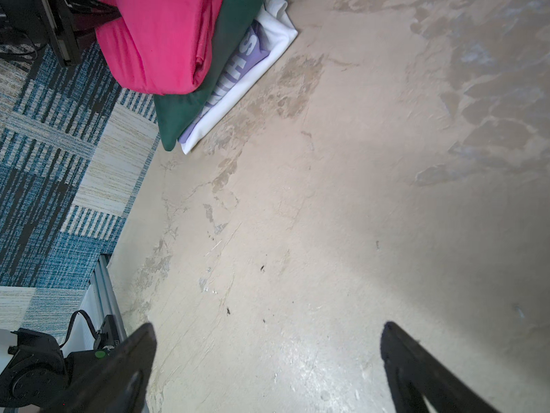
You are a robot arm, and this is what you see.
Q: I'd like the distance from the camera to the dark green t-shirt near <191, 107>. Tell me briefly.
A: The camera sees the dark green t-shirt near <191, 107> at a depth of 0.351 metres.
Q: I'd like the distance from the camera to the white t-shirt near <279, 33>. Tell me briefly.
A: The camera sees the white t-shirt near <279, 33> at a depth of 0.318 metres.
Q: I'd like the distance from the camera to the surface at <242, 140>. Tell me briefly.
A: The camera sees the surface at <242, 140> at a depth of 0.332 metres.
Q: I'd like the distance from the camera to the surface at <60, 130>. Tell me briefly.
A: The camera sees the surface at <60, 130> at a depth of 0.485 metres.
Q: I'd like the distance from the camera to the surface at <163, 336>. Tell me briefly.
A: The camera sees the surface at <163, 336> at a depth of 0.327 metres.
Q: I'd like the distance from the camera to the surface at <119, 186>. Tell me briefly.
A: The camera sees the surface at <119, 186> at a depth of 0.590 metres.
